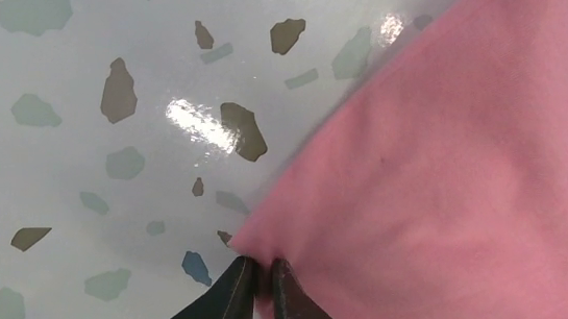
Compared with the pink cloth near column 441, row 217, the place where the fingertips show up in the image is lower.
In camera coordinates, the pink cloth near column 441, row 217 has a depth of 136 millimeters.
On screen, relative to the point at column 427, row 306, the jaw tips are higher.
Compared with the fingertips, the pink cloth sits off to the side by 61 millimeters to the right.
